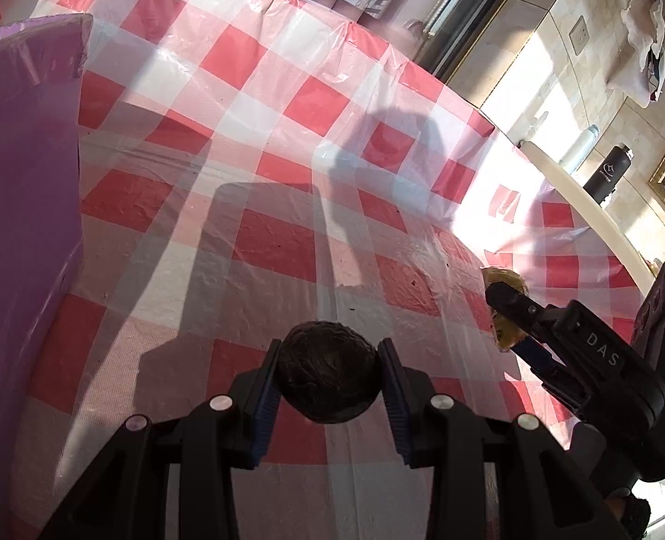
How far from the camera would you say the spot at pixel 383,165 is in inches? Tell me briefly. Estimated at 14 in.
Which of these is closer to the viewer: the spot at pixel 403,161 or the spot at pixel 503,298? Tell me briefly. It's the spot at pixel 503,298.
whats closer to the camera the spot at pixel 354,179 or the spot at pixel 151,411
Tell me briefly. The spot at pixel 151,411 sits closer.
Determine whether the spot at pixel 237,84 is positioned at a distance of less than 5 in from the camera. No
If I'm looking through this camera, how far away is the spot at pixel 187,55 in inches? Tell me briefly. It's 8 in away.
